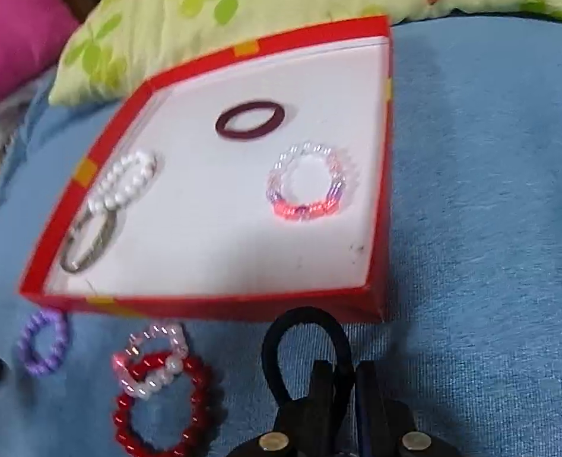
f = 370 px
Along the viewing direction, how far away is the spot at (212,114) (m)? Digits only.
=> 0.297
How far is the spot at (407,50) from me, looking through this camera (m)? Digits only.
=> 0.275
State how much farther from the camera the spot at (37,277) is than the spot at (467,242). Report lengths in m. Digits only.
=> 0.098
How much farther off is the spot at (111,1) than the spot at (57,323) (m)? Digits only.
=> 0.231
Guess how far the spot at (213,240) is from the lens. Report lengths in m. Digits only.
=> 0.204
